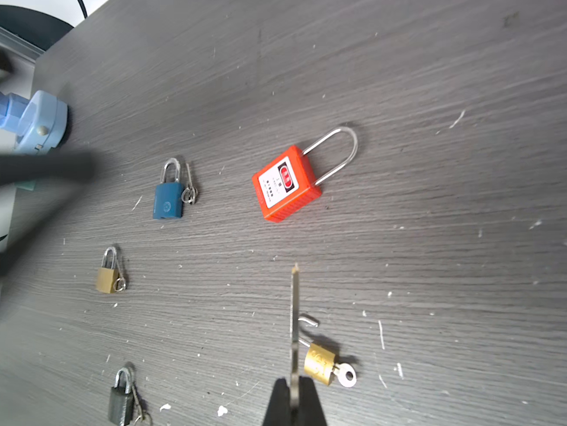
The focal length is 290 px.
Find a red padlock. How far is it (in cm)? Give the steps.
Position in the image: (287, 187)
Opposite edges: (291, 146), (321, 193)
Size in pixels = √((321 - 291)² + (193 - 146)²) = 56 px
Real size ≈ 4.0 cm
Depth = focal length · real size / size in pixels = 290 · 4.0 / 56 = 20.7 cm
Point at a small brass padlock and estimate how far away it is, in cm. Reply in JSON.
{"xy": [111, 281], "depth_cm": 34.7}
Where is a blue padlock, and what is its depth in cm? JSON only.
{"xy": [169, 189], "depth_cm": 30.4}
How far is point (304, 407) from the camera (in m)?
0.076
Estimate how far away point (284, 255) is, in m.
0.237
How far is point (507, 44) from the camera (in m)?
0.176
